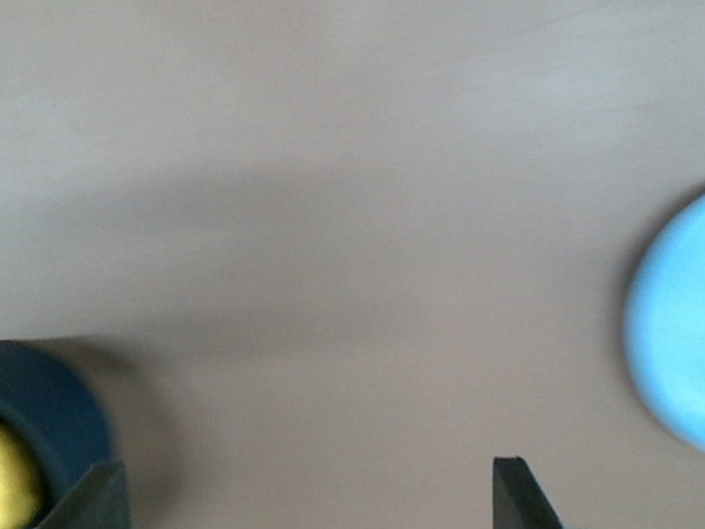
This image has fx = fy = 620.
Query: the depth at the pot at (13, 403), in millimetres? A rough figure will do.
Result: It's roughly 366 millimetres from the lens.
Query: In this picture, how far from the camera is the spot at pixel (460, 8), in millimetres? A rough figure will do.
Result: Its depth is about 386 millimetres.
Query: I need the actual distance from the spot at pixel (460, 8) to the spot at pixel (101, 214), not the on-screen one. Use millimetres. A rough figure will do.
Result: It's about 276 millimetres.
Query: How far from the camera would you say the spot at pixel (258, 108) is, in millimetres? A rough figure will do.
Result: 407 millimetres.
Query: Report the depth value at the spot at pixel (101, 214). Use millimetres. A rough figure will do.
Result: Looks like 427 millimetres.
